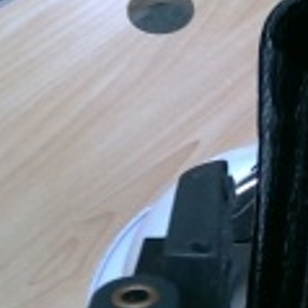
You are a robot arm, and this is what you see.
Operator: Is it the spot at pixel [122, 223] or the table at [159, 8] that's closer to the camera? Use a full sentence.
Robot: When the spot at pixel [122, 223] and the table at [159, 8] are compared by distance to the camera, the closer is the spot at pixel [122, 223].
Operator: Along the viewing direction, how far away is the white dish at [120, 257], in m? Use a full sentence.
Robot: From where the picture was taken, the white dish at [120, 257] is about 0.309 m away.
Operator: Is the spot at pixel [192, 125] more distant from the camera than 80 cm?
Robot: No.
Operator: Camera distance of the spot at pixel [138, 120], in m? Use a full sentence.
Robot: From the viewpoint of this photo, the spot at pixel [138, 120] is 0.370 m away.
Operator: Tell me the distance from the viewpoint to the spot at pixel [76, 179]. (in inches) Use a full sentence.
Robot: From the lens, the spot at pixel [76, 179] is about 13.8 in away.
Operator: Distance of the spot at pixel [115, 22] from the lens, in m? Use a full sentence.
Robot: Along the camera's viewing axis, the spot at pixel [115, 22] is 0.417 m out.
